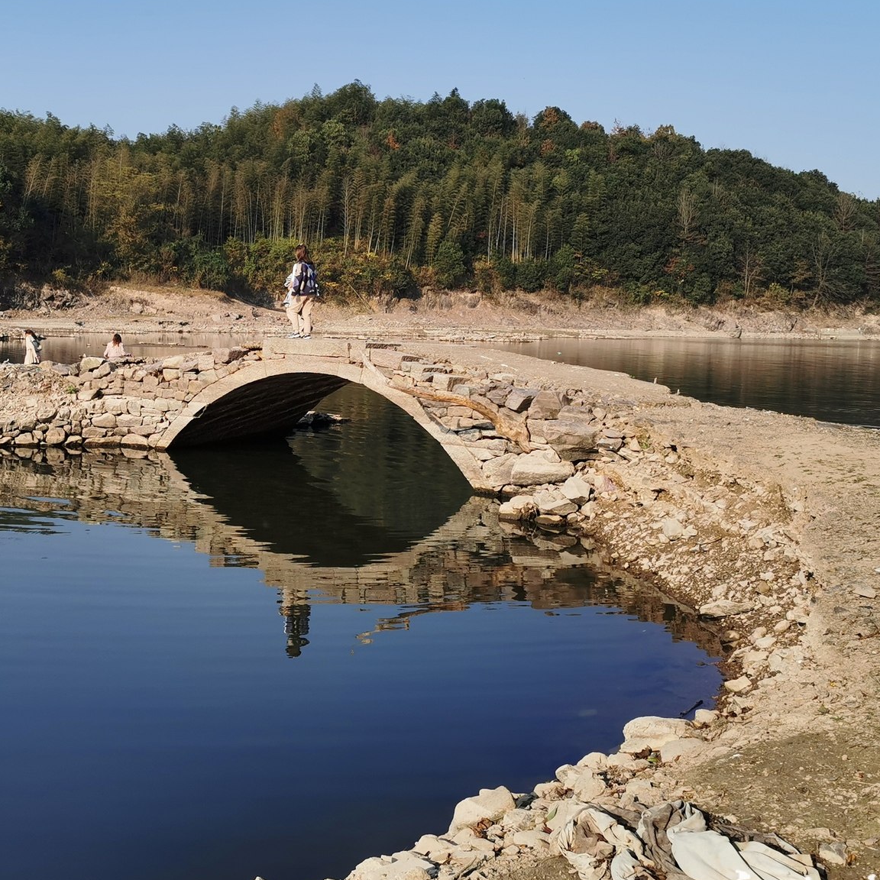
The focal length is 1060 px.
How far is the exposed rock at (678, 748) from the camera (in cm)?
722.7
